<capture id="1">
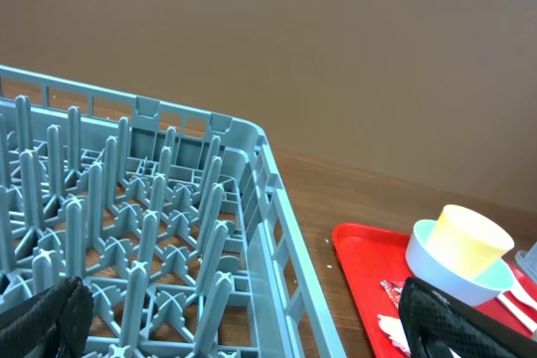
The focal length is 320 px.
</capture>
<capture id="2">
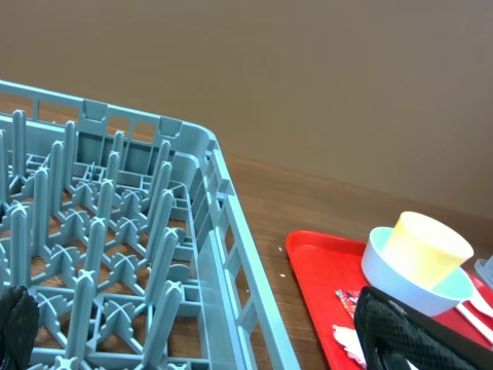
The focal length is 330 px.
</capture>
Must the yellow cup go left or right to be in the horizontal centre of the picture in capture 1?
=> left
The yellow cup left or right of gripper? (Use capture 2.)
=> right
